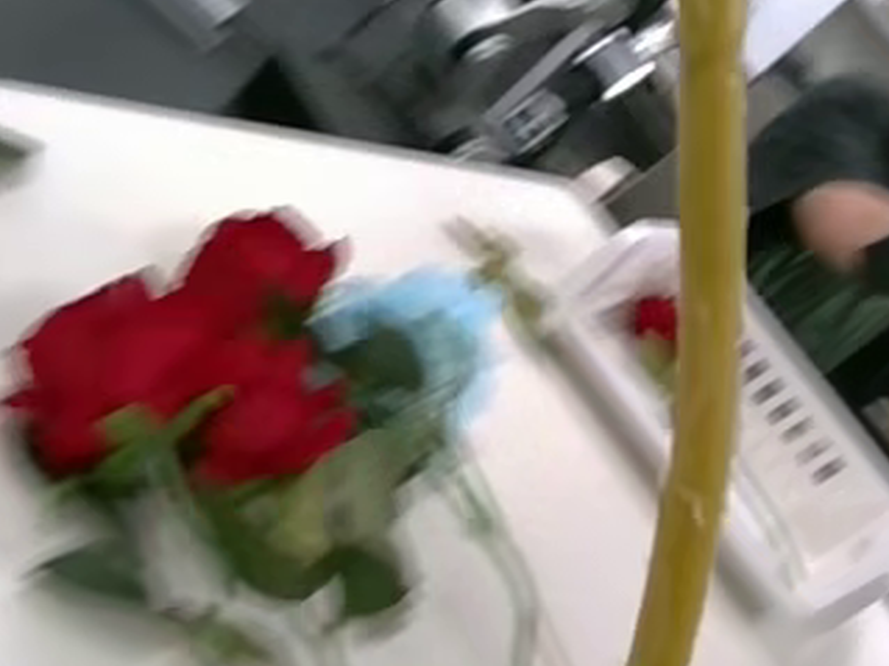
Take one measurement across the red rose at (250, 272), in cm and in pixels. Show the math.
Actual size ≈ 6.3 cm
Edge pixels: (202, 243), (309, 307)
Apparent size = √((309 - 202)² + (307 - 243)²) = 125 px
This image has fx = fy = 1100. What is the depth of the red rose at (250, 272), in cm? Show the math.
Distance = focal length · actual size / apparent size = 1100 · 6.3 / 125 = 55.4 cm
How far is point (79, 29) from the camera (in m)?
2.287
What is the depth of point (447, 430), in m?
0.648
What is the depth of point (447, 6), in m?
2.301
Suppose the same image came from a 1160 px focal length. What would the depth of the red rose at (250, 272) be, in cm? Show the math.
Distance = focal length · actual size / apparent size = 1160 · 6.3 / 125 = 58.5 cm
